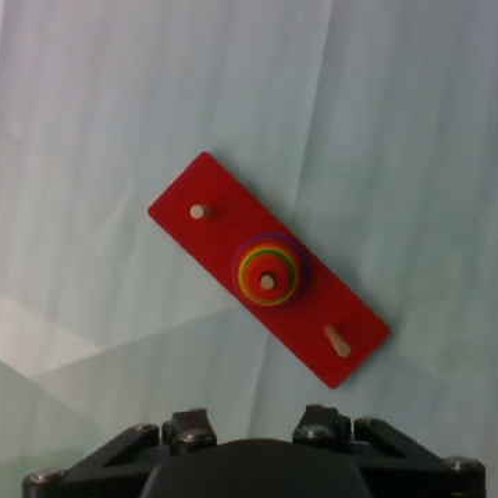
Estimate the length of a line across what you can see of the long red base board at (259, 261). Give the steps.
Actual size ≈ 17.8 cm
Edges: (175, 180), (362, 361)
Size in pixels = √((362 − 175)² + (361 − 180)²) = 260 px
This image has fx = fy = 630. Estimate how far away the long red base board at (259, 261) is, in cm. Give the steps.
Depth = focal length × actual size ÷ size in pixels = 630 × 17.8 ÷ 260 = 43.1 cm
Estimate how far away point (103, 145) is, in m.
0.432
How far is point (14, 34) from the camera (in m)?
0.427
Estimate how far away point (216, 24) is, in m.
0.425
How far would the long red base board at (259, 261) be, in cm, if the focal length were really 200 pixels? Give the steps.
Depth = focal length × actual size ÷ size in pixels = 200 × 17.8 ÷ 260 = 13.7 cm
